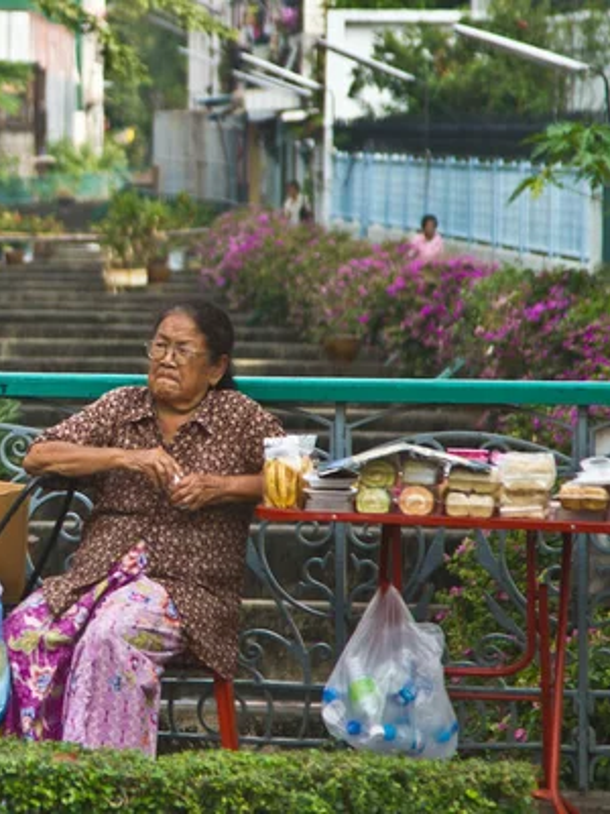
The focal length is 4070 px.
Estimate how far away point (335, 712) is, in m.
10.728
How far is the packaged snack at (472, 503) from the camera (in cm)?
1010.6
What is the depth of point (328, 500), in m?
10.410
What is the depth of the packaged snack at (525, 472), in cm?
1013.6
